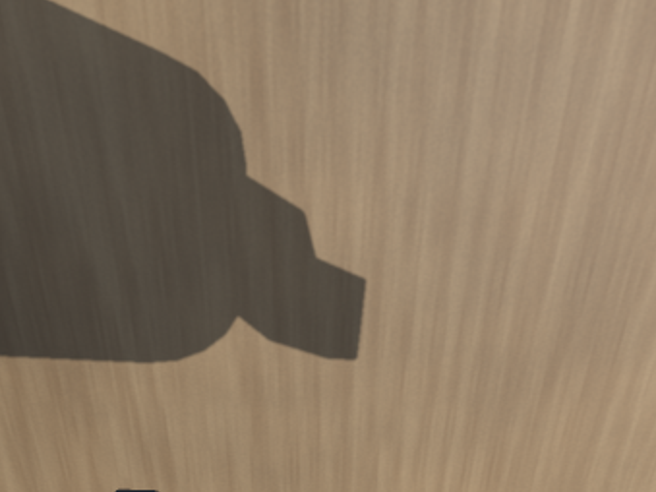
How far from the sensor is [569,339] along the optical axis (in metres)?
0.15

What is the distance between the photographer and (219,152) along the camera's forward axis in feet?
0.41

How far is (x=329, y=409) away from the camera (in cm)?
15.6

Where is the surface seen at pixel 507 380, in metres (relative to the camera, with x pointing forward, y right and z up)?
(0.154, 0.038, -0.029)

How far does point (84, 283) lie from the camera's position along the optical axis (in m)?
0.14

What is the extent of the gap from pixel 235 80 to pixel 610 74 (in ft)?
0.20

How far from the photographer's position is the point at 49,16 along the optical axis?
114mm

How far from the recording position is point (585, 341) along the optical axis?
15.0cm

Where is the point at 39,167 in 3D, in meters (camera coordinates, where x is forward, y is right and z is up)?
(0.126, -0.052, 0.014)

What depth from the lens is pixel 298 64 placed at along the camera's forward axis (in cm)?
11.9

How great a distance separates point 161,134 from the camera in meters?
0.12

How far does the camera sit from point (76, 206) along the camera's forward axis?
130 mm

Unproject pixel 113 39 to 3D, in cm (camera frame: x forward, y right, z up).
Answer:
(11.6, -3.5, 3.4)
